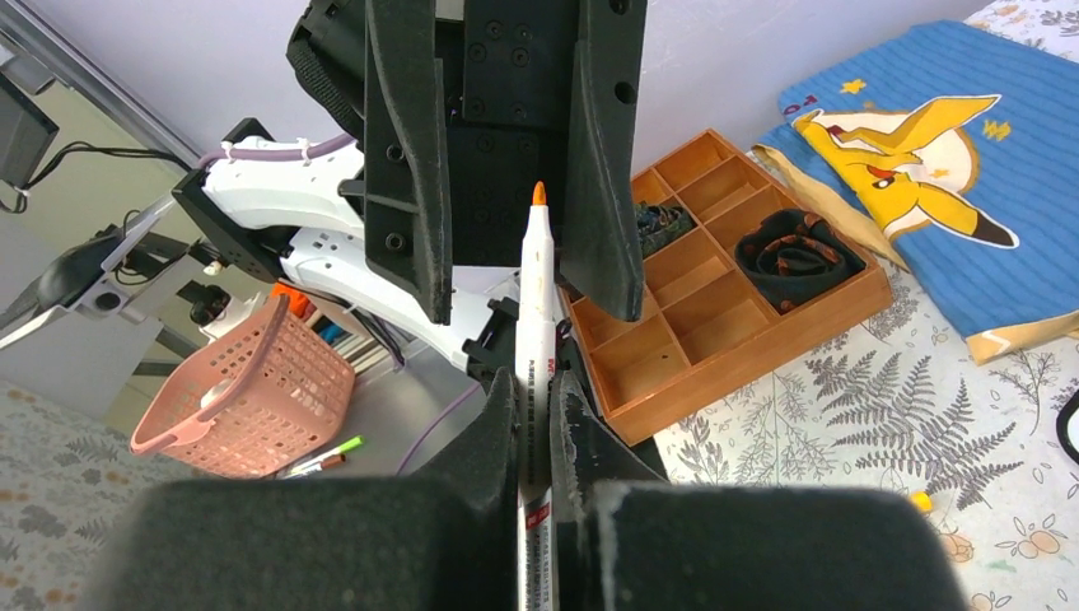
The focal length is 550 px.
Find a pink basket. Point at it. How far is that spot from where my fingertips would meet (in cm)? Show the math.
Where the fingertips would meet: pixel (541, 379), depth ≈ 14.9 cm
Pink basket: pixel (275, 414), depth ≈ 74.2 cm
Forward = object depth - fingertip depth = 74.2 - 14.9 = 59.3 cm
Right of the fingertips ≈ -36.4 cm
Down from the fingertips ≈ 12.1 cm
Total distance = sqrt(forward^2 + right^2 + down^2) = sqrt(59.3^2 + (-36.4)^2 + 12.1^2) = 70.6 cm
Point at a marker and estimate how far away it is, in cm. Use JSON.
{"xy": [533, 355], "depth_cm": 13.2}
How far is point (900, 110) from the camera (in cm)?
59.3
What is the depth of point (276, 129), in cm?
68.1
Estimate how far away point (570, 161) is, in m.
0.18
